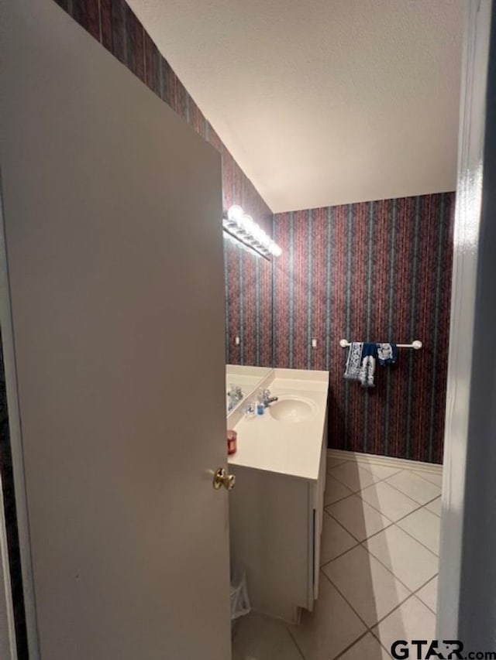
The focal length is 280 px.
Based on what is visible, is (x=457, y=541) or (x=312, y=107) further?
(x=312, y=107)

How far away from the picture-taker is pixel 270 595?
133cm

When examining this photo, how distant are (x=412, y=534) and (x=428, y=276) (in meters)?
1.90

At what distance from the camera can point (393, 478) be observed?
7.89 ft

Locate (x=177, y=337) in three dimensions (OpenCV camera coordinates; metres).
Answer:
(-0.18, 0.02, 0.70)

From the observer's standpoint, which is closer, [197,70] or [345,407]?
[197,70]

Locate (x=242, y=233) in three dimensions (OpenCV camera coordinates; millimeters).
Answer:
(-37, -611, 1765)

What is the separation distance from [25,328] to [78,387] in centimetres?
12

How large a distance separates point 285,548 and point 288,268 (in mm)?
2133

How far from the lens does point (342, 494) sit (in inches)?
86.1

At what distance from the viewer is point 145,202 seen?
0.59m

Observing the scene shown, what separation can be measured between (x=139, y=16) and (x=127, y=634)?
1.61m

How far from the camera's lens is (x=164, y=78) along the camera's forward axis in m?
1.01

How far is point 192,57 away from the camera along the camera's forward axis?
1.01 metres

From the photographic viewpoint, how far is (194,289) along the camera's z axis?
2.52 feet

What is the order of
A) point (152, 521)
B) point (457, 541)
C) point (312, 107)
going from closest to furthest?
1. point (457, 541)
2. point (152, 521)
3. point (312, 107)

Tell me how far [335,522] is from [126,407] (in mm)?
1984

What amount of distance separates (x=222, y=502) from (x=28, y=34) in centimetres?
118

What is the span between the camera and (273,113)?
129 cm

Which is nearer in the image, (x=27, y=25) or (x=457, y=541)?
(x=457, y=541)

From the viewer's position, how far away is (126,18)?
812mm

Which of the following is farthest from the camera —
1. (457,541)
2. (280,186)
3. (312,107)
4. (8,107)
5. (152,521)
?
(280,186)

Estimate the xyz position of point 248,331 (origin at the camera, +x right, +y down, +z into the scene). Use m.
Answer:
(0.00, 0.01, 2.08)
